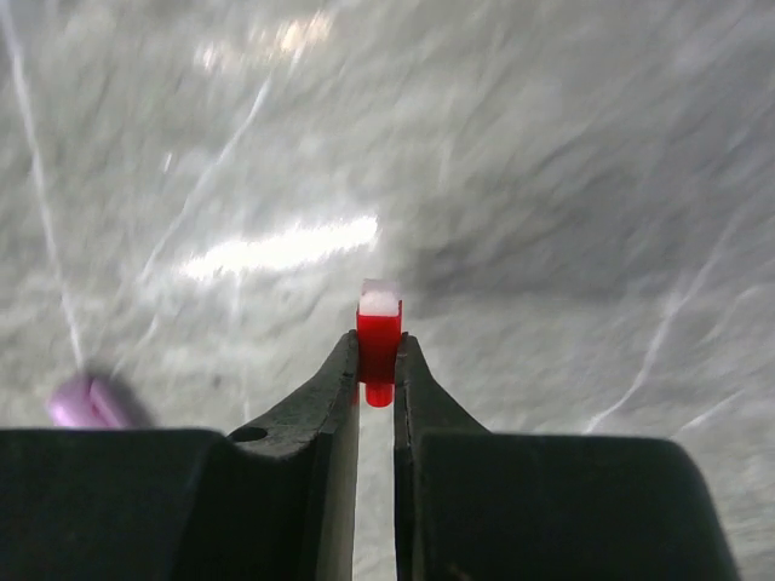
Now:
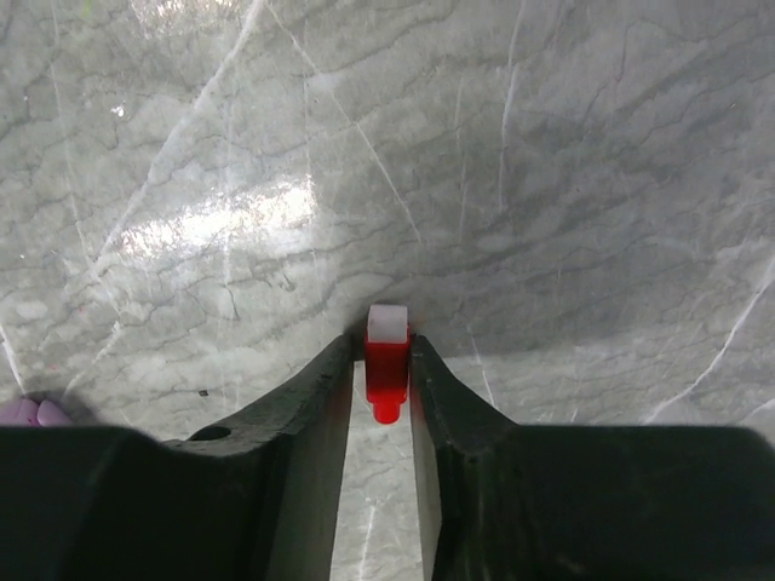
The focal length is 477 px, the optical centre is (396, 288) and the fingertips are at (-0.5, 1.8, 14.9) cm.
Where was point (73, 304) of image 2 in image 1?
[124, 301]
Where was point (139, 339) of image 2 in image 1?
[170, 333]
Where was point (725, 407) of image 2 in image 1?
[656, 421]
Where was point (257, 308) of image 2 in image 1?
[260, 311]
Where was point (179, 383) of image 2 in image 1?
[199, 370]
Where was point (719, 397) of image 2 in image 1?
[648, 412]
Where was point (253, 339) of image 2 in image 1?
[256, 336]
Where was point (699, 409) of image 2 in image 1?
[632, 422]
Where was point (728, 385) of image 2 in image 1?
[654, 401]
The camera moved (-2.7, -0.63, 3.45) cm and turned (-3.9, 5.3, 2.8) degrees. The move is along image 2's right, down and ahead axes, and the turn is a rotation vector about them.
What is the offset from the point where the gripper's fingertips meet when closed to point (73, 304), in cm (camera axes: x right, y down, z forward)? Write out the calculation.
Match in image 1: (124, 301)
Lens distortion: small
Corrected for the turn = (124, 301) rotated by (3.9, -5.3, -2.8) degrees = (62, 284)
Parallax in y = 284 - 304 = -20 px
Pixels from centre = 284 - 288 = -4 px
Depth = (focal length * move down - pixels from centre * move ahead) / parallax = (477 * (-0.63) - (-4) * 3.45) / (-20) = (-300.51 - (-13.8)) / (-20) = -286.71 / (-20) = 14.3 cm
Right of the camera = (x - centre x) * depth / focal length = (73 - 396) * 14.3 / 477 = -9.7 cm
Down from the camera = (y - centre y) * depth / focal length = (304 - 288) * 14.3 / 477 = 0.5 cm
From the fingertips = (right, down, depth) - fingertips = (-9.7, 0.5, 14.3) - (-0.5, 1.8, 14.9) = (-9.2, -1.3, -0.6) cm
Is that point where the fingertips would close? no
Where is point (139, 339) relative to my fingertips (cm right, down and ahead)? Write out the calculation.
Match in image 1: (170, 333)
Lens distortion: small
Corrected for the turn = (170, 333) rotated by (3.9, -5.3, -2.8) degrees = (116, 314)
Parallax in y = 314 - 339 = -25 px
Pixels from centre = 314 - 288 = 26 px
Depth = (focal length * move down - pixels from centre * move ahead) / parallax = (477 * (-0.63) - 26 * 3.45) / (-25) = (-300.51 - 89.7) / (-25) = -390.21 / (-25) = 15.6 cm
Right of the camera = (x - centre x) * depth / focal length = (139 - 396) * 15.6 / 477 = -8.4 cm
Down from the camera = (y - centre y) * depth / focal length = (339 - 288) * 15.6 / 477 = 1.7 cm
From the fingertips = (right, down, depth) - fingertips = (-8.4, 1.7, 15.6) - (-0.5, 1.8, 14.9) = (-7.9, -0.1, 0.7) cm
Is that point where the fingertips would close? no
